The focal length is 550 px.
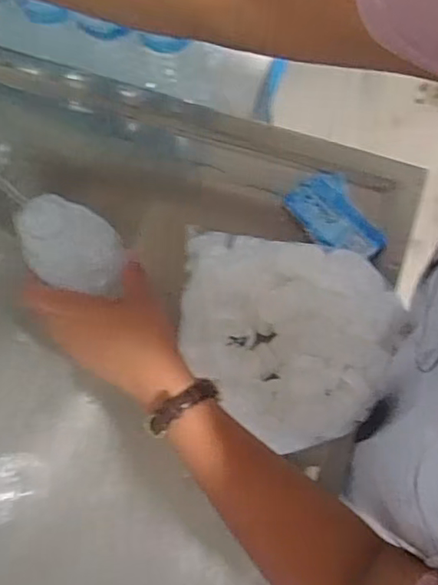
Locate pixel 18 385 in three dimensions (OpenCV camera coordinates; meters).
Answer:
(-0.192, 0.093, 0.559)

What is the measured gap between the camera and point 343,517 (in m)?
0.381

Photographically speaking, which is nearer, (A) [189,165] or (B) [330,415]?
(B) [330,415]

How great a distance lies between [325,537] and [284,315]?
7.96 inches

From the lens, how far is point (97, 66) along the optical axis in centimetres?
64.9

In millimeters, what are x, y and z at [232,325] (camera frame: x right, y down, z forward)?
(14, 32, 503)

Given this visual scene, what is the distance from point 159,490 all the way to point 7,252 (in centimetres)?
29.1

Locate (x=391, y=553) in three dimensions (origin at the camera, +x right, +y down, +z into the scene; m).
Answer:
(0.123, 0.187, 0.368)

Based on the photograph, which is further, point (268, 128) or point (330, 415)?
point (268, 128)

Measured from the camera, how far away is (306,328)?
505 mm

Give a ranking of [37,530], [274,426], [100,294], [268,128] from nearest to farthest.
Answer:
[100,294] < [274,426] < [37,530] < [268,128]

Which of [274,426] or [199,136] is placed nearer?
[274,426]

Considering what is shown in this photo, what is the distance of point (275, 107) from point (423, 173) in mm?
170

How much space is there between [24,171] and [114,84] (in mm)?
134

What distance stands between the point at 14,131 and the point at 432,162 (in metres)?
0.429

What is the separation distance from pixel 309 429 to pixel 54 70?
47.2cm

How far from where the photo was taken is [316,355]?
49.8 centimetres

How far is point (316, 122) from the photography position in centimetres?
58.9

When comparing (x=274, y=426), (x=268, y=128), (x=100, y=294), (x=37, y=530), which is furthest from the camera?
(x=268, y=128)

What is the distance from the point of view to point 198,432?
393 millimetres

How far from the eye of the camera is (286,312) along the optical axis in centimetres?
50.4

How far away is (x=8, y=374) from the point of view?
56.3cm

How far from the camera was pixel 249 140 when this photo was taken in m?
0.598
